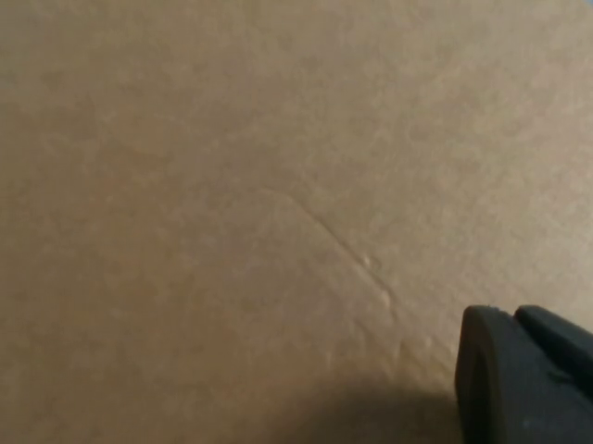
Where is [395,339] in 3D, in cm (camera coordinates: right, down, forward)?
(2.4, 2.6, 13.2)

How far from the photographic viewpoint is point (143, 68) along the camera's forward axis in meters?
0.16

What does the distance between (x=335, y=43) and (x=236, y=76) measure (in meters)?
0.03

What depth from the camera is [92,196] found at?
5.38 inches

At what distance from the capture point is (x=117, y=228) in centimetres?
13.4

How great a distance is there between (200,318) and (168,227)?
0.96 inches

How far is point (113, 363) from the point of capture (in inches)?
4.73

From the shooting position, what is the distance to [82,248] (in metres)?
0.13

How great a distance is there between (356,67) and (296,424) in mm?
104

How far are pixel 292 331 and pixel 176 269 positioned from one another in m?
0.03

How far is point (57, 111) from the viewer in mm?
146

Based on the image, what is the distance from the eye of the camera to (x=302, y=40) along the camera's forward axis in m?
0.17

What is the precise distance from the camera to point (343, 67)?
6.60 inches

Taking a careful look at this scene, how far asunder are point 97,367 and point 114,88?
0.246 ft

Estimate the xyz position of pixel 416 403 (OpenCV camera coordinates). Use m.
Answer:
(0.028, 0.039, 0.126)

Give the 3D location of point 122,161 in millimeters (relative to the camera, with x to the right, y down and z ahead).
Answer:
(-42, -17, 142)

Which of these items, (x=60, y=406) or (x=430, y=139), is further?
(x=430, y=139)

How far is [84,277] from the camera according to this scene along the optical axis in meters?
0.13

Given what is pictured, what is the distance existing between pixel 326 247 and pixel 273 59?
6.2 cm
